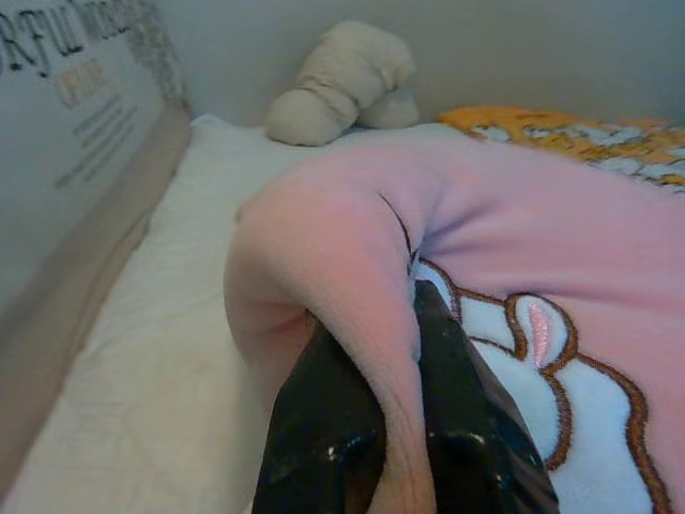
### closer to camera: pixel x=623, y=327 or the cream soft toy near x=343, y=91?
Pixel x=623, y=327.

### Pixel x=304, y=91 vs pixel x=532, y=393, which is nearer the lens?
Pixel x=532, y=393.

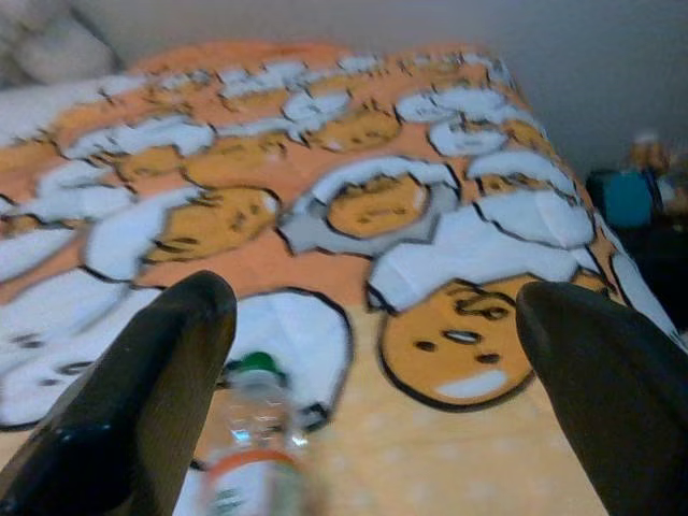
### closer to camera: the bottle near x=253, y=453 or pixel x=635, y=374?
Pixel x=635, y=374.

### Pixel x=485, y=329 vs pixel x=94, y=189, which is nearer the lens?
Pixel x=485, y=329.

